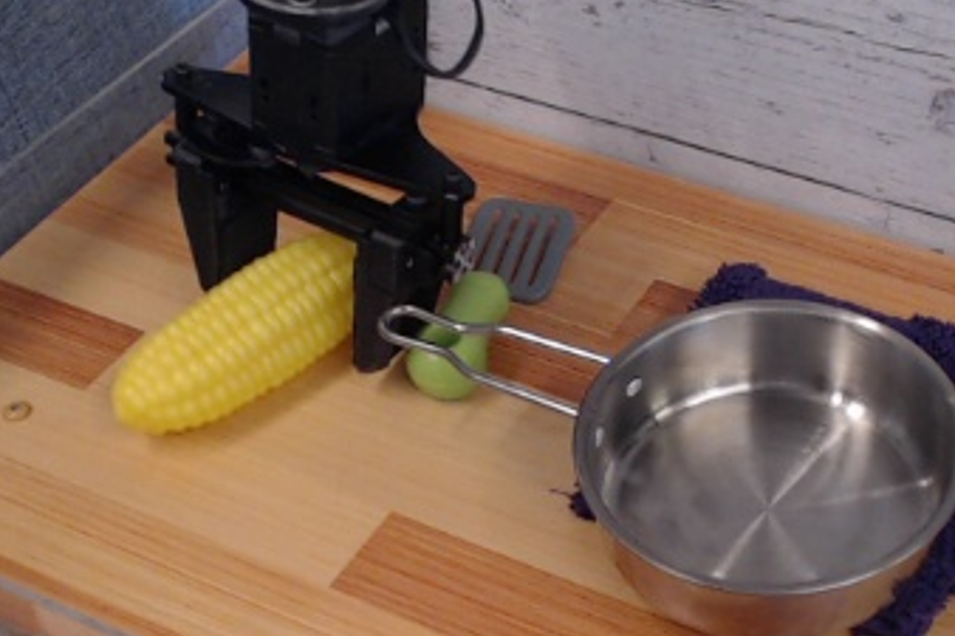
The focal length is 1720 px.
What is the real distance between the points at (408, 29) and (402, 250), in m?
0.061
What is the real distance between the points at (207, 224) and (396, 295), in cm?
6.8
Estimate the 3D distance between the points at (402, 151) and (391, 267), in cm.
3.2
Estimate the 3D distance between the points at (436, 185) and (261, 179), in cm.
6.3
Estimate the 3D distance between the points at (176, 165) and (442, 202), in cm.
8.8
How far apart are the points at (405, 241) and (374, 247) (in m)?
0.010
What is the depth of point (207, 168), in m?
0.488
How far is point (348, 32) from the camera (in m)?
0.445
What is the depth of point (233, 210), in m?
0.508
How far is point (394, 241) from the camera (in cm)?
46.3
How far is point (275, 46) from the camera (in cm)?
44.9
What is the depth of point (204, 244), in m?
0.505
